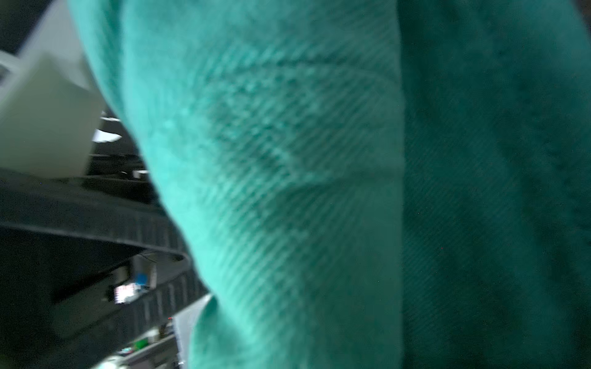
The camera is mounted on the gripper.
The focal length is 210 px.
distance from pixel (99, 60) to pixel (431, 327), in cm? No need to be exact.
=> 12 cm
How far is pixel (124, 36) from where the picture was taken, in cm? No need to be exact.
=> 5 cm
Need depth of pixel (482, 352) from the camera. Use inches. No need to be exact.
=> 3 in
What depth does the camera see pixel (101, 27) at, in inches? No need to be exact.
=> 2 in
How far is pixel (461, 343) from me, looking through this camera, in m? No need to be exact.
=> 0.07 m
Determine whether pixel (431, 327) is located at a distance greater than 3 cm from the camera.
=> yes
